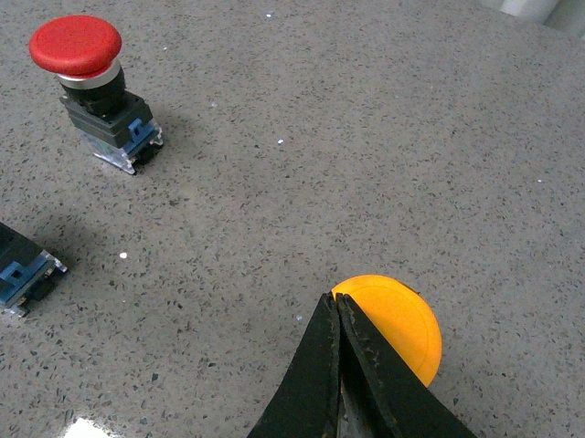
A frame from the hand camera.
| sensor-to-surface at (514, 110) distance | 28.0 centimetres. |
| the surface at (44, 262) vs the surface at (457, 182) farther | The surface at (457, 182). |
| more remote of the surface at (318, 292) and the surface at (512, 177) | The surface at (512, 177). |
